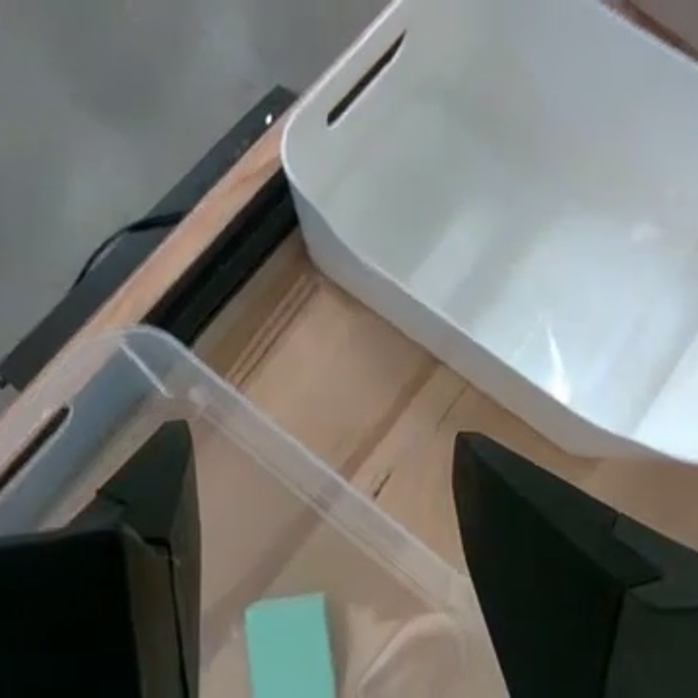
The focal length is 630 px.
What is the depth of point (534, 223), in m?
0.310
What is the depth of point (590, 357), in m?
0.293
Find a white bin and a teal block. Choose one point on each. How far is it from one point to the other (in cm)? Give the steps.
White bin: at (571, 206), depth ≈ 31.3 cm
Teal block: at (285, 621), depth ≈ 23.2 cm
Difference in the image plane ≈ 22.1 cm
Depth difference = 31.3 - 23.2 = 8.1 cm
Straight-line distance = √(difference in the image plane² + depth difference²) = √(22.1² + 8.1²) = 23.5 cm
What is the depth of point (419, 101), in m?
0.321
